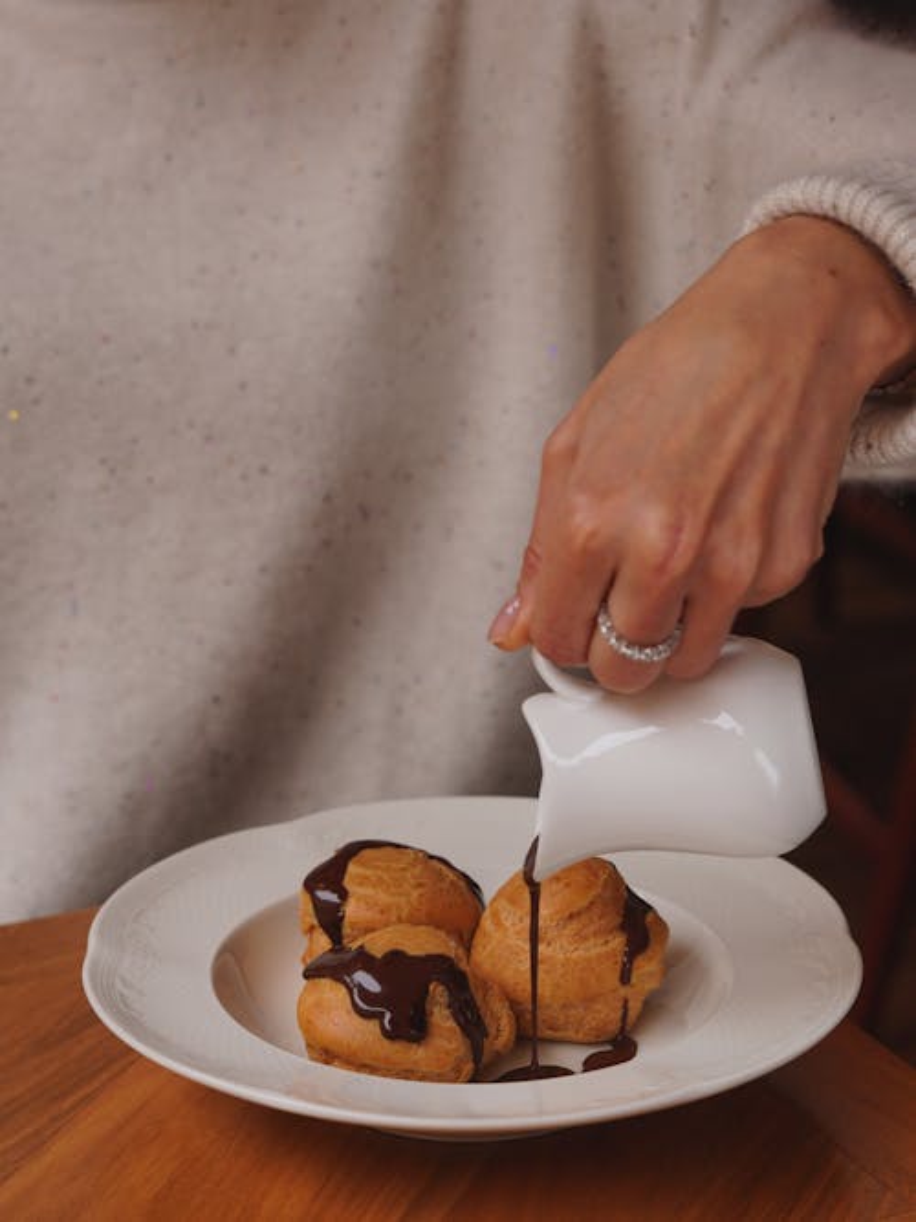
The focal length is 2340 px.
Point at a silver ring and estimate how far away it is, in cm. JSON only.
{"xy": [631, 645], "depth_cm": 67.9}
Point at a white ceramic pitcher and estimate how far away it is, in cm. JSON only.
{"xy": [676, 763], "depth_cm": 68.4}
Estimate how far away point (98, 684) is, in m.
0.923
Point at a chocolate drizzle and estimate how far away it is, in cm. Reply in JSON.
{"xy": [534, 973], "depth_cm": 75.0}
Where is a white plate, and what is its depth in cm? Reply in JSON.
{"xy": [242, 973], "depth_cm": 78.3}
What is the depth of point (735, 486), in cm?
67.5
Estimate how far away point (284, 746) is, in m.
0.966
